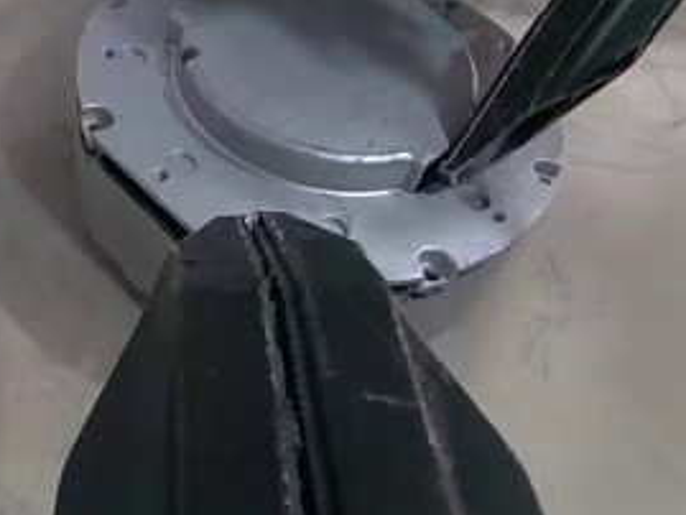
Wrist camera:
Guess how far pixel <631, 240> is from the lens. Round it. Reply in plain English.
Pixel <631, 240> lies at roughly 22 centimeters from the camera.
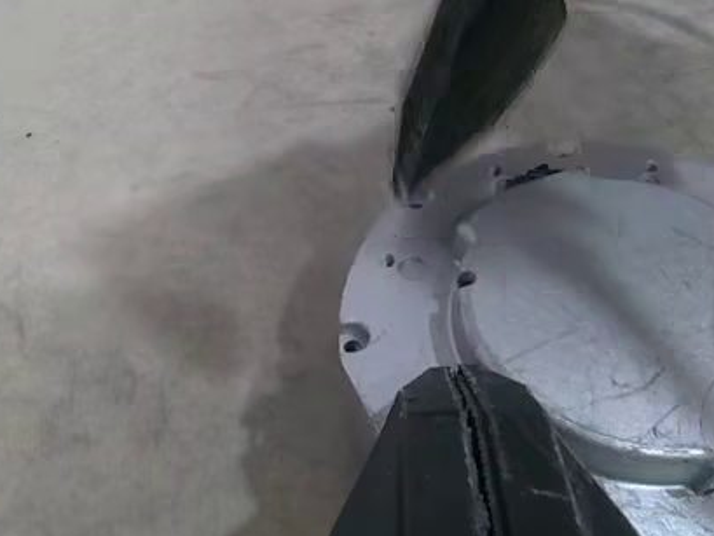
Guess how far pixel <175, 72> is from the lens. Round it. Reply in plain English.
Pixel <175, 72> lies at roughly 21 centimeters from the camera.
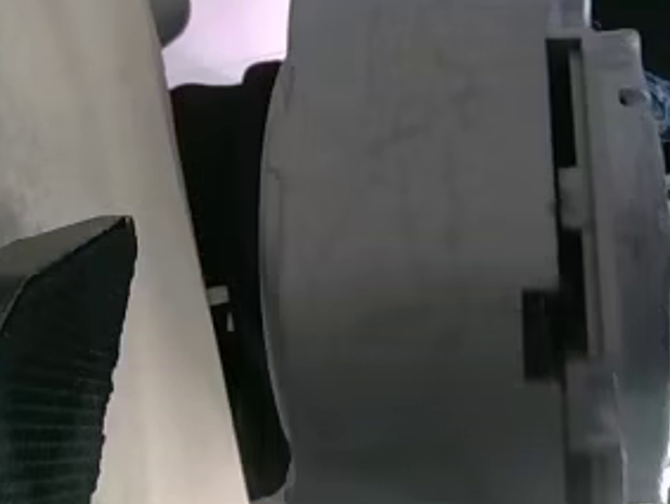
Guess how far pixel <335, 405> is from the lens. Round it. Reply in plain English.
Pixel <335, 405> lies at roughly 9 centimeters from the camera.
